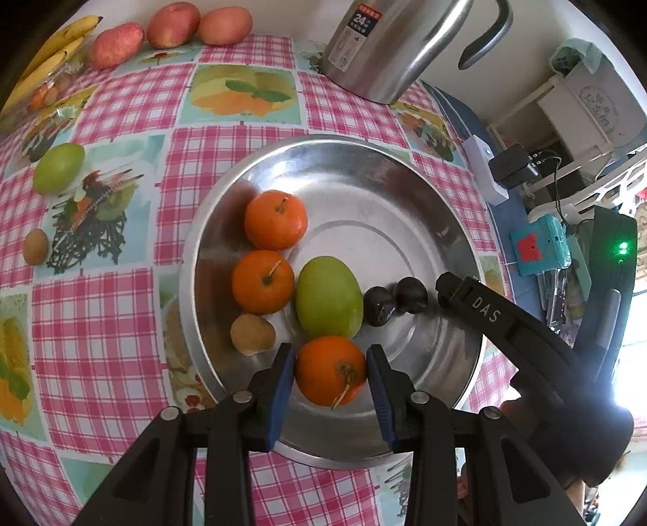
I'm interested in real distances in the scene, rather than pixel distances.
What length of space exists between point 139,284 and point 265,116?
177 mm

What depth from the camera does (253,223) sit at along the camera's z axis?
138 millimetres

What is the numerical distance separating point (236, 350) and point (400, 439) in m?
0.102

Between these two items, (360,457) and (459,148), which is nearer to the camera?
(360,457)

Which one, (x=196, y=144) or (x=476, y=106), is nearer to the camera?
(x=196, y=144)

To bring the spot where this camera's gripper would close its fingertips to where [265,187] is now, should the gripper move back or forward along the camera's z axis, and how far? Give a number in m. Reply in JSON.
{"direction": "forward", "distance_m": 0.025}

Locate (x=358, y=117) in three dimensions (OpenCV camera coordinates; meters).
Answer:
(0.034, -0.186, 0.229)

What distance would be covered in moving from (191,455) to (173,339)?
0.090 m

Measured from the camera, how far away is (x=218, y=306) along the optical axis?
0.429 ft

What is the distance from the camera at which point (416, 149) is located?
0.255 m

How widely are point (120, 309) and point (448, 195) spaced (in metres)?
0.334

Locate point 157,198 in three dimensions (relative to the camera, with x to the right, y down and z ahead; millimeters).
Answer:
(-122, -62, 139)

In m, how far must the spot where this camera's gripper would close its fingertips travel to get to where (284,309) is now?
0.044

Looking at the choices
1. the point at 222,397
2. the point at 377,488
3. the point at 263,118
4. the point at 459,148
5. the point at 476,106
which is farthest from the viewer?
the point at 476,106

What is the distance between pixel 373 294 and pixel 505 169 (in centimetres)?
29.3

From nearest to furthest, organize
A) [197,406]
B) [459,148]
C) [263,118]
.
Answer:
[197,406] < [263,118] < [459,148]

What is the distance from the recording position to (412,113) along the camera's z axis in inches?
11.22

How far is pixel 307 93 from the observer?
0.212 metres

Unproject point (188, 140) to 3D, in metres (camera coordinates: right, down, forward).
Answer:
(-0.115, -0.119, 0.154)

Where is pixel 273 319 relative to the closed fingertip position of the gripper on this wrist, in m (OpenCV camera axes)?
(-0.034, -0.013, 0.024)

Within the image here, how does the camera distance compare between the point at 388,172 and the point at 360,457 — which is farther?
the point at 388,172

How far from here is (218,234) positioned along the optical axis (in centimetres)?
13.2

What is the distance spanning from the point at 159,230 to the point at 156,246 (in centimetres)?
1.1

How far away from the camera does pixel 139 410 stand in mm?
107

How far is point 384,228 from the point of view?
205 mm

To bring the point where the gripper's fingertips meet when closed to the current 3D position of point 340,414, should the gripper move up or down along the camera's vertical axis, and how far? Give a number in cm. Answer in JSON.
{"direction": "down", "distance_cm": 5.5}

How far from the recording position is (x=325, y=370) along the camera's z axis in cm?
10.7
